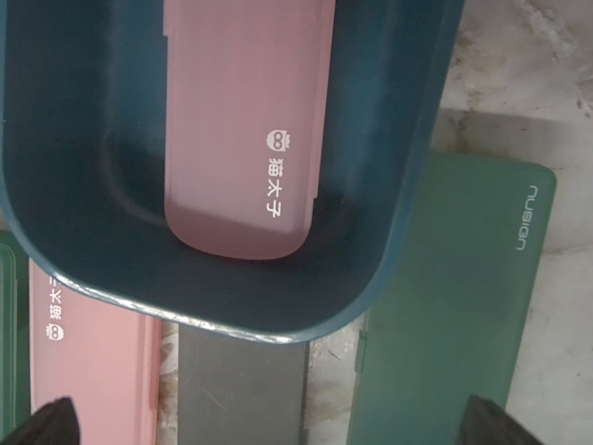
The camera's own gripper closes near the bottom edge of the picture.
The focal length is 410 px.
> How far forward along the gripper's pointing direction does the pink case located at (251, 47) sit relative to the gripper's fingertips? Tell me briefly.
That'd be 12.5 cm.
> Is the pointing axis of your fingers within 3 cm of the pink case located at (251, 47)? (yes/no)
no
